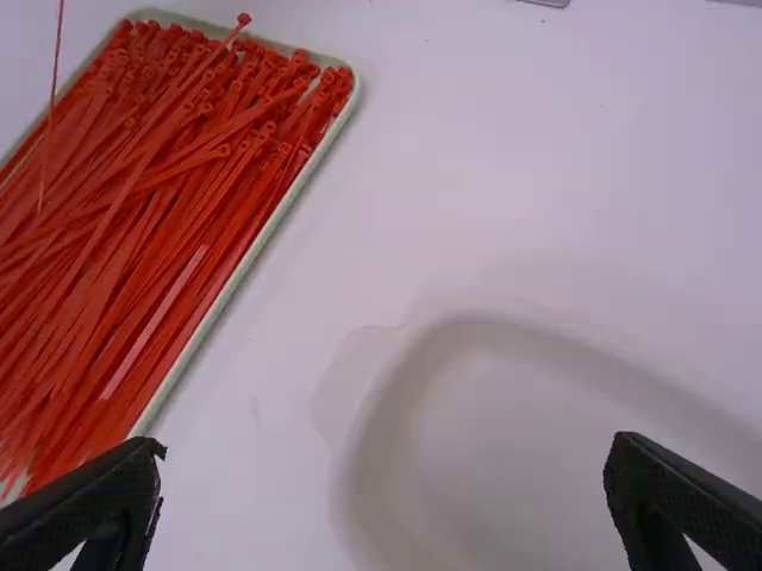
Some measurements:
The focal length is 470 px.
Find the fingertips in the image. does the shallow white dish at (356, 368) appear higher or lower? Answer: The shallow white dish at (356, 368) is higher in the image.
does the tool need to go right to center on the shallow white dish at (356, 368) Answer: no
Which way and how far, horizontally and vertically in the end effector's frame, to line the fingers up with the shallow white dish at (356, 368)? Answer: You'd move 14 mm to the left and 63 mm down.
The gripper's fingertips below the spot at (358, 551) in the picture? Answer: No.
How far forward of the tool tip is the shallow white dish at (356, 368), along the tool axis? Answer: 122 mm or so.
